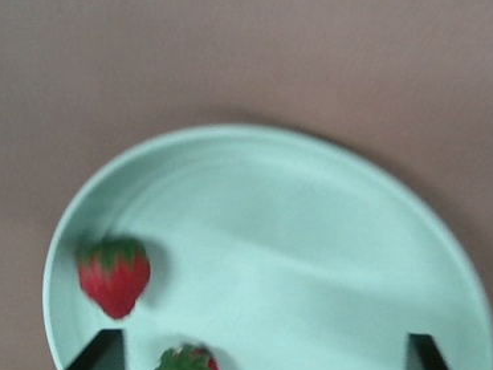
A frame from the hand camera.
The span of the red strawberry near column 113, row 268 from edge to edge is 0.030 m.
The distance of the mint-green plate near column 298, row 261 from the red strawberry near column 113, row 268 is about 0.083 m.
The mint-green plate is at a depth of 0.227 m.
